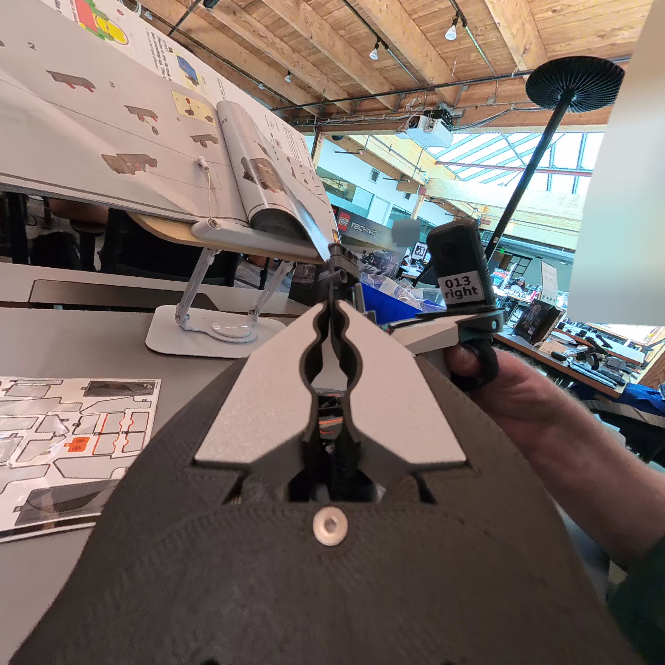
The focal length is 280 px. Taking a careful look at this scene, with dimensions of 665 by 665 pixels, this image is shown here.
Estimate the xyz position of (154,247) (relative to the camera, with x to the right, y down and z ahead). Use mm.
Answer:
(-653, -310, 1022)

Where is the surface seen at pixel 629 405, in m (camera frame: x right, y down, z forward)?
(1.637, 0.402, 1.539)

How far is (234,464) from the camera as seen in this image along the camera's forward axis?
63 millimetres

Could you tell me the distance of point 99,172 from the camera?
245 mm

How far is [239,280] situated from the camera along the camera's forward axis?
3.372 m

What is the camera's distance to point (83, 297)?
429 mm

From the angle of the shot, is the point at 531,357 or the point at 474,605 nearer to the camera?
the point at 474,605

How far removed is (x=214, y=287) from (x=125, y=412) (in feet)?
1.478

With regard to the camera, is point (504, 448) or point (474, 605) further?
point (504, 448)

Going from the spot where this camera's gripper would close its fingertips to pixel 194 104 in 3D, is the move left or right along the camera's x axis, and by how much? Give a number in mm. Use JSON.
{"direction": "left", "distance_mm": 176}

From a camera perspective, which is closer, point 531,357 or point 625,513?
point 625,513

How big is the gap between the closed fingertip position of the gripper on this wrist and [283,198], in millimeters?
253

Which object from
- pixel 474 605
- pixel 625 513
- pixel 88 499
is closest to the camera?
pixel 474 605

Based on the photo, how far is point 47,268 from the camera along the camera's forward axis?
1.562 feet

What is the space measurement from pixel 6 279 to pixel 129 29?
0.375m

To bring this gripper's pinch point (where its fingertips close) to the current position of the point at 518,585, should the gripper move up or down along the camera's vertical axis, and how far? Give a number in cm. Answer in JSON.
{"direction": "down", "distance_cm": 5.4}

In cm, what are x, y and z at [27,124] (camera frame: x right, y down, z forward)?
(-23.4, -16.0, 21.4)

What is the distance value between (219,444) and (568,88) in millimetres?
2079

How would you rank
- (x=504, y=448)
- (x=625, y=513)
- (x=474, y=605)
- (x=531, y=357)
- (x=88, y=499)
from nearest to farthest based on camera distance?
(x=474, y=605) < (x=504, y=448) < (x=88, y=499) < (x=625, y=513) < (x=531, y=357)

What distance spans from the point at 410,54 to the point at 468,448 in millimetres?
5070

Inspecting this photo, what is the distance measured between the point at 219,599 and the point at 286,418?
0.037 metres

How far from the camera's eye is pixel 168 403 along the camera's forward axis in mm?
290

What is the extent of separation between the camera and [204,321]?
47.3 centimetres

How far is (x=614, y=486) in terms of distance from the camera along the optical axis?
0.784 ft

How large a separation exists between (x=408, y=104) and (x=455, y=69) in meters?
1.032

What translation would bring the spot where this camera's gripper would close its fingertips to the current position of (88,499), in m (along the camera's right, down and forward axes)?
(-0.166, 0.129, 0.038)

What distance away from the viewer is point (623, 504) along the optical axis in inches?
9.39
